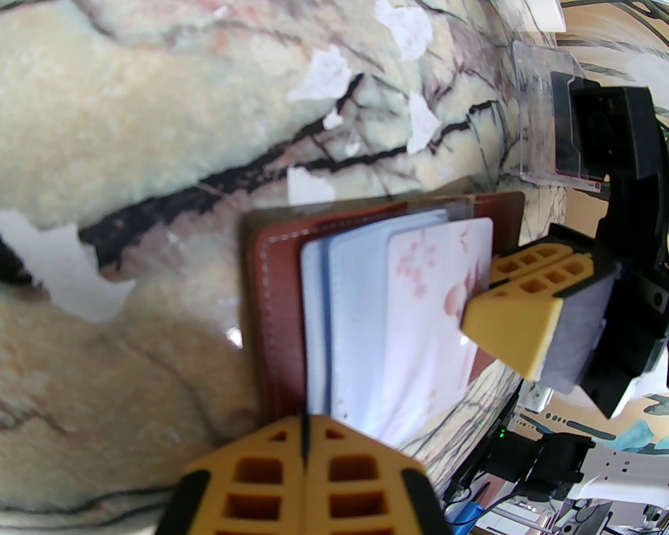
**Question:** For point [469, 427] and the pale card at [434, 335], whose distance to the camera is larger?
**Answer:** It would be point [469, 427].

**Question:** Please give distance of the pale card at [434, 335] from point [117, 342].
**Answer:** Estimated: 10.0 centimetres.

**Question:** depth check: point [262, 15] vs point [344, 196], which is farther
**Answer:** That would be point [344, 196].

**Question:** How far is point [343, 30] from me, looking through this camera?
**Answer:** I'd estimate 7.9 centimetres.

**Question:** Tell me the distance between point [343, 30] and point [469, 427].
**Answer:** approx 30.4 centimetres

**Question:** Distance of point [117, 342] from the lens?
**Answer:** Close to 5.9 centimetres.

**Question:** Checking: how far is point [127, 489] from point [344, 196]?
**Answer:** The distance is about 9.6 centimetres.

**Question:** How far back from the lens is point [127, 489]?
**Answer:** 6.2 centimetres from the camera.

